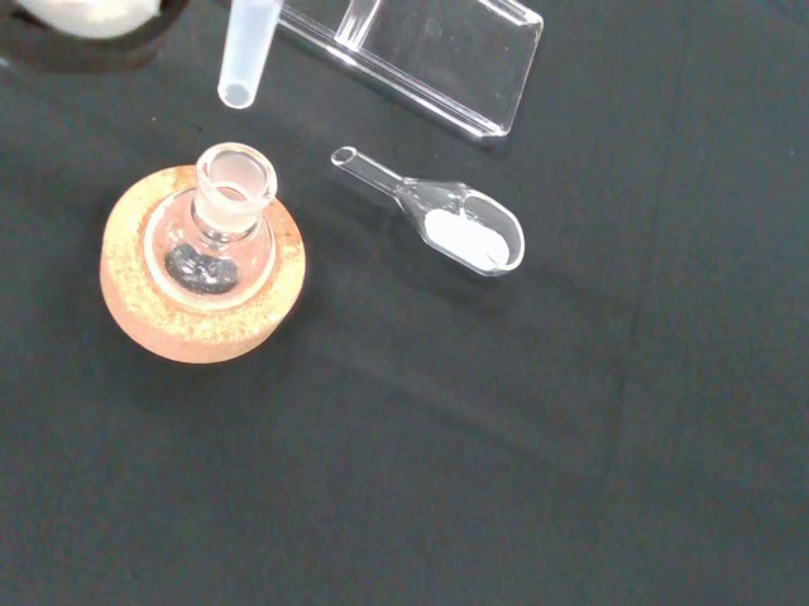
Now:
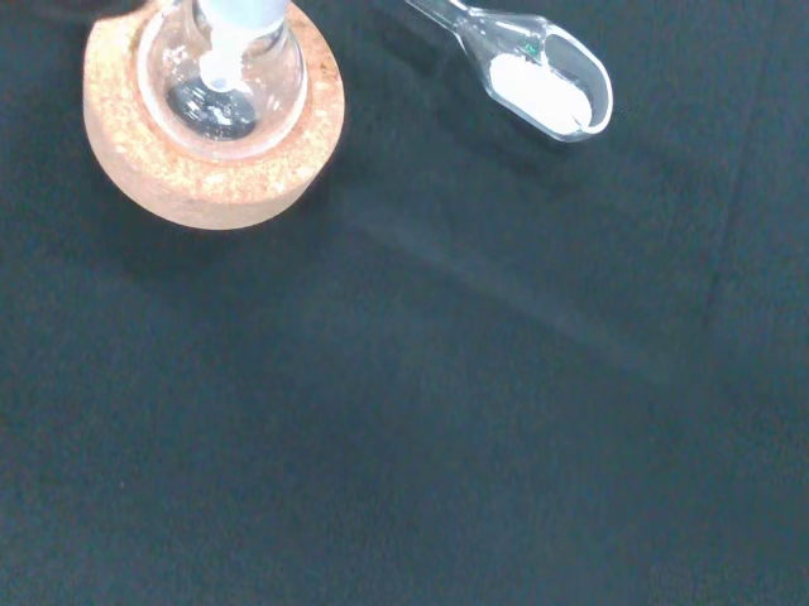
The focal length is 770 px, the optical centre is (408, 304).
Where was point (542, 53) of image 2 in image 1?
[462, 210]
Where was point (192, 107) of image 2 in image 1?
[187, 272]
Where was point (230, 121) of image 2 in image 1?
[216, 280]
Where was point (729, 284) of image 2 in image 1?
[636, 386]
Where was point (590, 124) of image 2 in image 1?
[508, 262]
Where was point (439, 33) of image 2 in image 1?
[382, 197]
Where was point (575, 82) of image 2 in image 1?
[494, 229]
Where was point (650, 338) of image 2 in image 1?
[569, 435]
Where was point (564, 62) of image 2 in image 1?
[483, 215]
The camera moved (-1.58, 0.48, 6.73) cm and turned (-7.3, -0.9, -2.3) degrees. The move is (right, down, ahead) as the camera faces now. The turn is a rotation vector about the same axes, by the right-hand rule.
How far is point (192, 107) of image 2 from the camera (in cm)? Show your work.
Match in image 1: (187, 272)
Lens distortion: small
Without the rotation = (187, 272) rotated by (7.3, 0.9, 2.3) degrees = (200, 164)
Disparity in y = 164 − 107 = 57 px
Pixels from centre = 164 − 304 = -140 px
Depth = (focal length × move down − pixels from centre × move ahead) / disparity = (770 × 0.48 − (-140) × 6.73) / 57 = (369.6 − (-942.2)) / 57 = 1311.8 / 57 = 23.0 cm
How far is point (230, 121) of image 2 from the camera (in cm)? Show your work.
Match in image 1: (216, 280)
Lens distortion: small
Without the rotation = (216, 280) rotated by (7.3, 0.9, 2.3) degrees = (230, 174)
Disparity in y = 174 − 121 = 53 px
Pixels from centre = 174 − 304 = -130 px
Depth = (focal length × move down − pixels from centre × move ahead) / disparity = (770 × 0.48 − (-130) × 6.73) / 53 = (369.6 − (-874.9)) / 53 = 1244.5 / 53 = 23.5 cm
